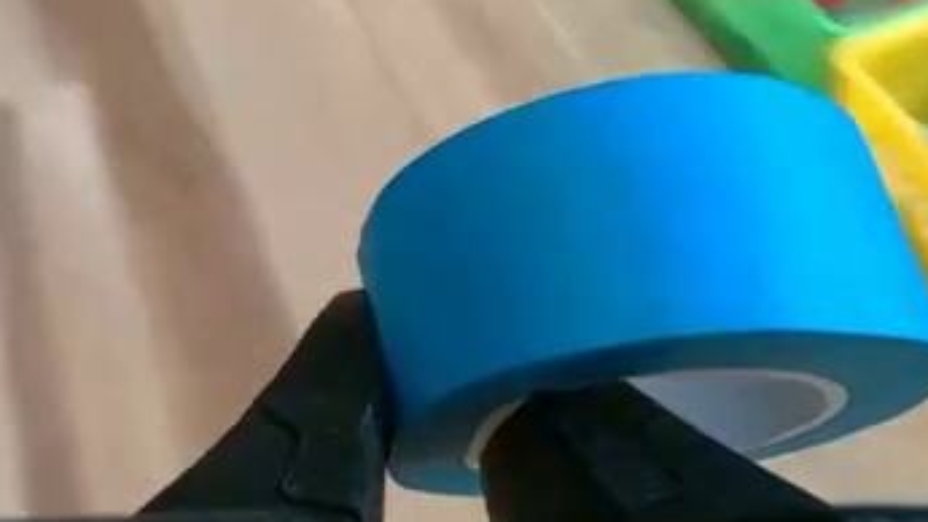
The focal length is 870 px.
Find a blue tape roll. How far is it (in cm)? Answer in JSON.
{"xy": [641, 232], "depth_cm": 7.0}
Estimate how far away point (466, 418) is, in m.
0.078
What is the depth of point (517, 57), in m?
0.336
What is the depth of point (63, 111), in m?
0.326
